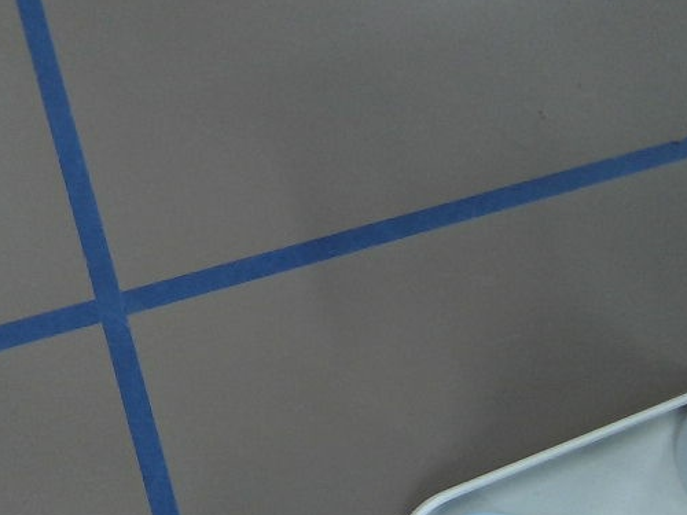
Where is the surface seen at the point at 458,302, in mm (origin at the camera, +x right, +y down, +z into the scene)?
(49, 20, 278)

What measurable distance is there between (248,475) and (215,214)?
10.8cm

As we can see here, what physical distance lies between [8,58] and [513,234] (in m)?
0.227

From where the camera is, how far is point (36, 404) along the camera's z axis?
0.796 feet

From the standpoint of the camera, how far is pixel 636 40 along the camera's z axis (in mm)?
313

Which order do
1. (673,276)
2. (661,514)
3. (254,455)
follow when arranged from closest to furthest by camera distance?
(254,455)
(661,514)
(673,276)

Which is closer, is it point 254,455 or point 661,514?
point 254,455

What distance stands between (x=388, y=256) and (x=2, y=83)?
176 millimetres

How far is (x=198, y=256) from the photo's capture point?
26.3cm

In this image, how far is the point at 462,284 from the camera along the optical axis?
27.9 centimetres

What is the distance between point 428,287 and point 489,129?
0.257 ft

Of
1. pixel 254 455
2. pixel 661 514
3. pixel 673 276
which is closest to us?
pixel 254 455

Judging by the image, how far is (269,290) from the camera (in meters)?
0.265

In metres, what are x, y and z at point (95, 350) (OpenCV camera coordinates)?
(-0.099, 0.037, 0.249)

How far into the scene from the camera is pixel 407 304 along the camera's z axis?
10.78 inches

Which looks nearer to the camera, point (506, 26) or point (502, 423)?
point (502, 423)

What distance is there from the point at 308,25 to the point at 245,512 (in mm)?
209

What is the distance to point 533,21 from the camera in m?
0.306

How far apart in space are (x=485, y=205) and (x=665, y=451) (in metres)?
0.132

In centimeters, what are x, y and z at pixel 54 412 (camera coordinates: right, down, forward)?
(-11.3, 6.1, 24.3)

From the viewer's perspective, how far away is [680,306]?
0.965 ft

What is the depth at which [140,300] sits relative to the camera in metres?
0.256

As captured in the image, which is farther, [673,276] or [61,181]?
[673,276]
